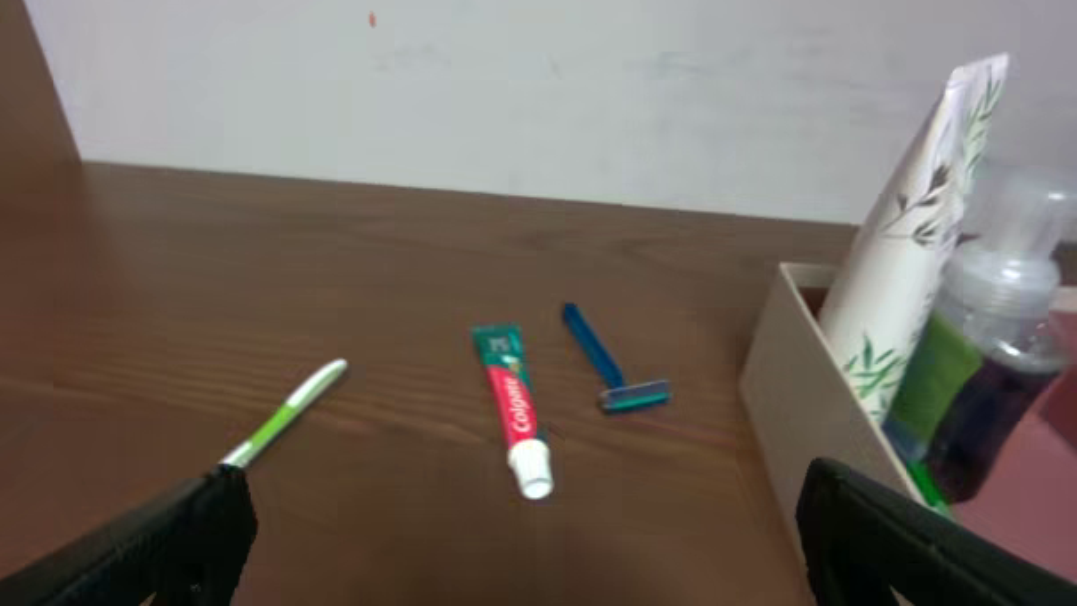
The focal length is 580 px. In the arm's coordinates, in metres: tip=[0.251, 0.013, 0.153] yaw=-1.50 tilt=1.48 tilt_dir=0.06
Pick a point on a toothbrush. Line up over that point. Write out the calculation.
Toothbrush: at (287, 414)
Spot straight below the gripper: below the image
Error right in the image ≈ -0.117 m
Error up in the image ≈ 0.175 m
Image right, in the arm's axes = (cos(yaw), sin(yaw)) = (cos(-1.50), sin(-1.50)) = (0.071, -0.997)
Image up, in the arm's axes = (-sin(yaw), cos(yaw)) = (0.997, 0.071)
Move = error right × image right + error up × image up = -0.117 × (0.071, -0.997) + 0.175 × (0.997, 0.071) = (0.166, 0.129) m
Goal = tip + move = (0.251, 0.013) + (0.166, 0.129) = (0.417, 0.142) m
Distance to move = √(0.166² + 0.129²) = 0.210 m
Lined up before the move (within 0.02 m)? 0.210 ≥ 0.02, so no
